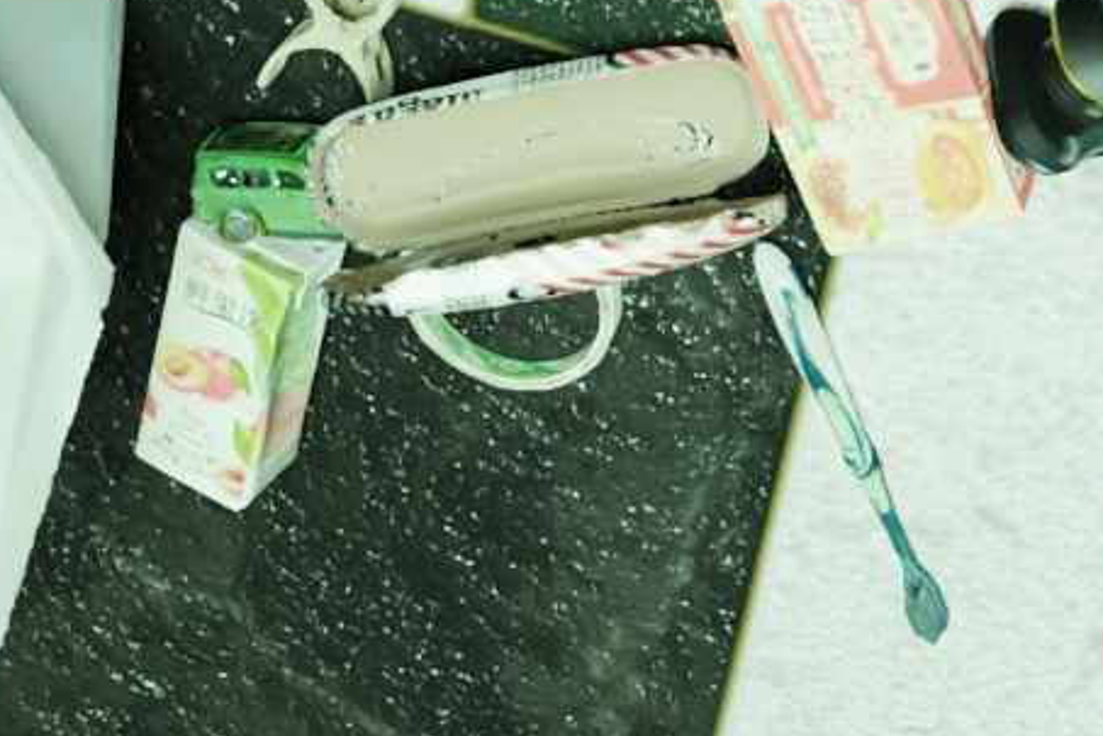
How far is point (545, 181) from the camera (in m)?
0.735
